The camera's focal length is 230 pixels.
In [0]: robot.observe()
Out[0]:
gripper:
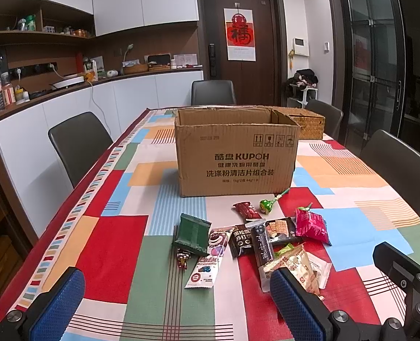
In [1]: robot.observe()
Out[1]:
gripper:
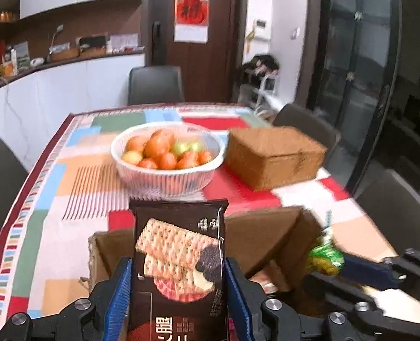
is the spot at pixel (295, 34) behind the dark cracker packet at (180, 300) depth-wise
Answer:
Yes.
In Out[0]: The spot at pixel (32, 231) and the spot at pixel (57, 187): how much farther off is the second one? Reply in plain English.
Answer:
It's 21.8cm deeper.
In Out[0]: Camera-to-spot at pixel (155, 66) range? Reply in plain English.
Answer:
Roughly 208.1cm from the viewpoint.
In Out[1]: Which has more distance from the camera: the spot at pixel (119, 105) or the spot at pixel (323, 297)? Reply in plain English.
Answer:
It would be the spot at pixel (119, 105).
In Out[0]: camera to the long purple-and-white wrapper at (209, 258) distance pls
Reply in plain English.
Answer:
The depth is 28.8cm.
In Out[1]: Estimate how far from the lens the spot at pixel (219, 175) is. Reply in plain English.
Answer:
Estimated at 55.1cm.
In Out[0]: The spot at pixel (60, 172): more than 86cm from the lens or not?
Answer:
Yes.
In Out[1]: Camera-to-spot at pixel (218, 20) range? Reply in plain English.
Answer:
196.9cm, roughly.
